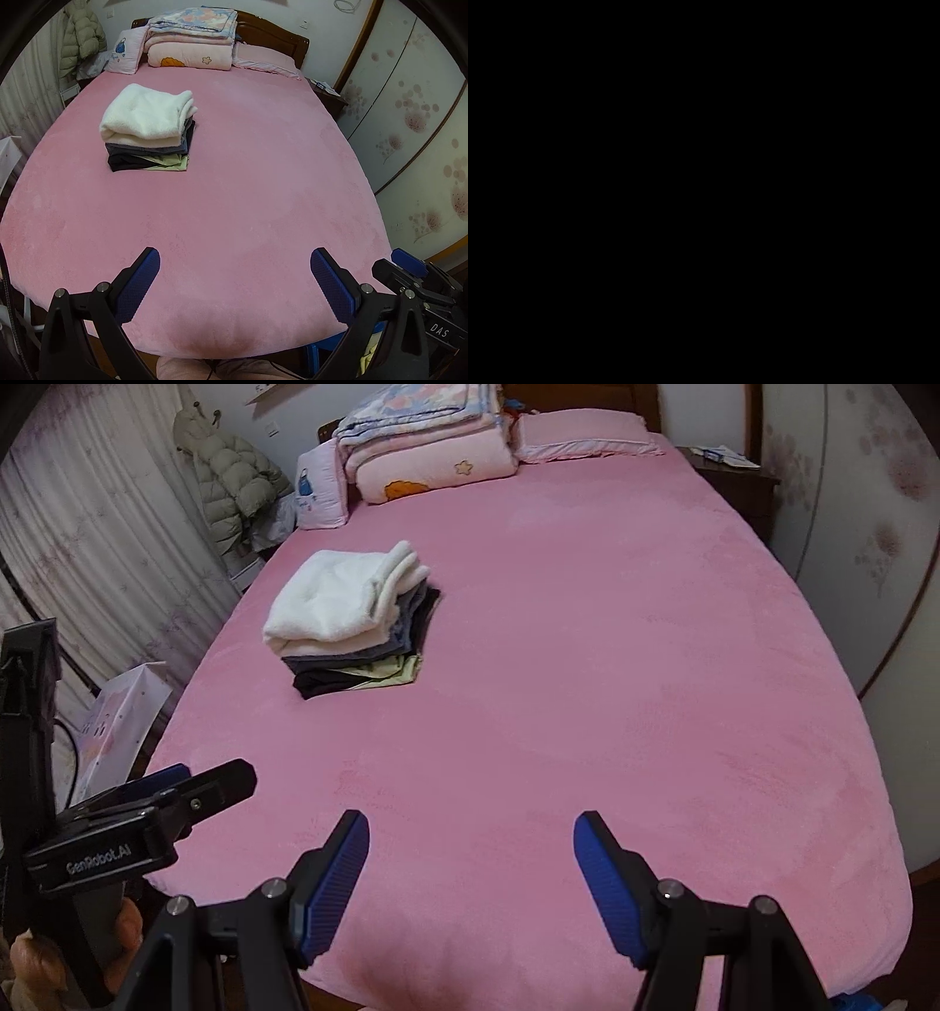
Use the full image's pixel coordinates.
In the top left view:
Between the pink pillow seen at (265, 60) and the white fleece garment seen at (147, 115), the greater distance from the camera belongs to the pink pillow.
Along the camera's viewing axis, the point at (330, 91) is 145.8 centimetres out.
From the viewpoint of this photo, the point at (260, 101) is 89.6 centimetres away.
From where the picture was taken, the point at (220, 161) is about 59.5 centimetres away.
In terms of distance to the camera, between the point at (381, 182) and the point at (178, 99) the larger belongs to the point at (381, 182).
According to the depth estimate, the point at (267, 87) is 103.6 centimetres from the camera.
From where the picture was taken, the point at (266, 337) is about 33.6 centimetres away.
